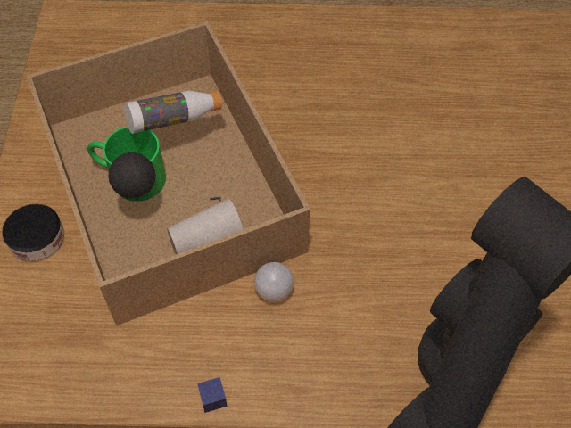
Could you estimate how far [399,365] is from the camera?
105.9 centimetres

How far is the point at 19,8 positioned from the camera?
7.818 feet

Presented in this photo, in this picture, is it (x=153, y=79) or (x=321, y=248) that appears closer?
(x=321, y=248)

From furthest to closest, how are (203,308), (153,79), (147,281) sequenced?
(153,79)
(203,308)
(147,281)

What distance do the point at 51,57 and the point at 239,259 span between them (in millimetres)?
570

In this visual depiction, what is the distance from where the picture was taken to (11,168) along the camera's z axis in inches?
48.59

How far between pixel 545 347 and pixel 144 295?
565mm

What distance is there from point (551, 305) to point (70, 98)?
2.682 feet

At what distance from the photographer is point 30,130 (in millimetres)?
1277

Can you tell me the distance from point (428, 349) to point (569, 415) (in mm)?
206

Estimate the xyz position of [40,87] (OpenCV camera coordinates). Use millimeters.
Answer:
(-386, -199, 1205)

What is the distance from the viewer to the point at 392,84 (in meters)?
1.34

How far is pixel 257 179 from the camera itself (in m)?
1.22

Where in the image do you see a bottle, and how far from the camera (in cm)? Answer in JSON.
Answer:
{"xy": [169, 110], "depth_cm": 114.7}

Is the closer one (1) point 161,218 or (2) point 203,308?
(2) point 203,308

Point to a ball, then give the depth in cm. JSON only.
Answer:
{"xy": [131, 175], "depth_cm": 106.5}

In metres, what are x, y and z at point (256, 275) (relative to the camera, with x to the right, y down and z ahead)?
(-0.041, 0.087, 1.087)

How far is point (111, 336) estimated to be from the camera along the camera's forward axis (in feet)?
3.54

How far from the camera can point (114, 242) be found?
115.8 cm
